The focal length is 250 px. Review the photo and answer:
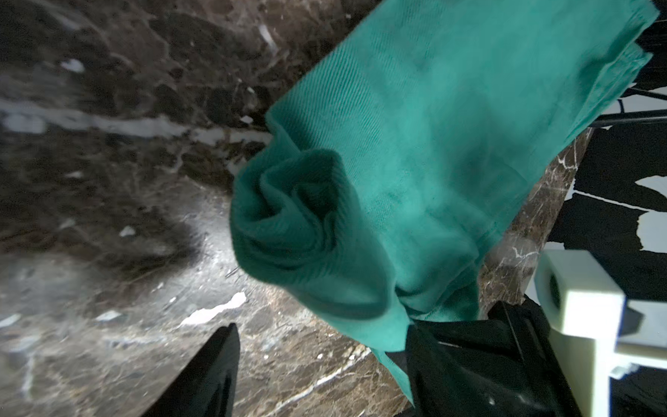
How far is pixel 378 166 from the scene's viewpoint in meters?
0.141

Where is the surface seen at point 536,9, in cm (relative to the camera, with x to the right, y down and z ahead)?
(13.9, -12.8, 17.0)

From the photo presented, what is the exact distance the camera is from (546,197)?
0.438 metres

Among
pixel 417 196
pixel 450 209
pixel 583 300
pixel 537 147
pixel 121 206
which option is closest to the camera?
pixel 121 206

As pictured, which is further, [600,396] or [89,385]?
[600,396]

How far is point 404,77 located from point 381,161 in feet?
0.139

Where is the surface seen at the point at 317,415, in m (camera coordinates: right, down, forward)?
(-0.013, 0.153, 0.208)

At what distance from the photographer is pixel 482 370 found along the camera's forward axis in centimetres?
15.5

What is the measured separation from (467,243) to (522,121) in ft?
0.351

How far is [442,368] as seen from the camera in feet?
0.241

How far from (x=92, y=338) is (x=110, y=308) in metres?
0.012

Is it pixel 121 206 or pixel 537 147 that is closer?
pixel 121 206

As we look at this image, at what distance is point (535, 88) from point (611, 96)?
132 mm

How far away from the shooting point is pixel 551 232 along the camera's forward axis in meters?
0.578

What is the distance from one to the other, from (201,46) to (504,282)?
504 millimetres

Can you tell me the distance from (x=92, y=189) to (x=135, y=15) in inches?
2.21

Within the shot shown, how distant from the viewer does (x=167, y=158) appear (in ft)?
0.314

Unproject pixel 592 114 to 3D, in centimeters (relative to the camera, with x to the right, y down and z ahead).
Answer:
(26.6, -9.1, 26.1)

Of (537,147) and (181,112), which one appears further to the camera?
(537,147)

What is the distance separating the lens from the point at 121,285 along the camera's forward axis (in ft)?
0.327

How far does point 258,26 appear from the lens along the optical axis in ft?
0.328

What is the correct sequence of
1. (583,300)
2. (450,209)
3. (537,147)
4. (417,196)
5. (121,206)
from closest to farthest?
(121,206) → (583,300) → (417,196) → (450,209) → (537,147)

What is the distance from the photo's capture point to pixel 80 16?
0.234 feet
